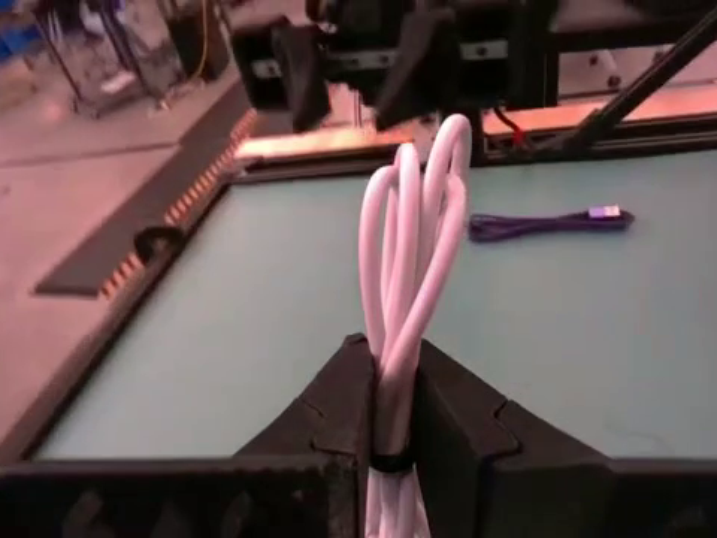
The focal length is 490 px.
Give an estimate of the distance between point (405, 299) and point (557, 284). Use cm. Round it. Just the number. 49
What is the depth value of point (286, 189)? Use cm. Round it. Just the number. 80
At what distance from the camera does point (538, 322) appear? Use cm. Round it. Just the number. 49
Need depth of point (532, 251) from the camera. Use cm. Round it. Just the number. 58
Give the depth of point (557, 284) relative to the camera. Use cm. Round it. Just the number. 53
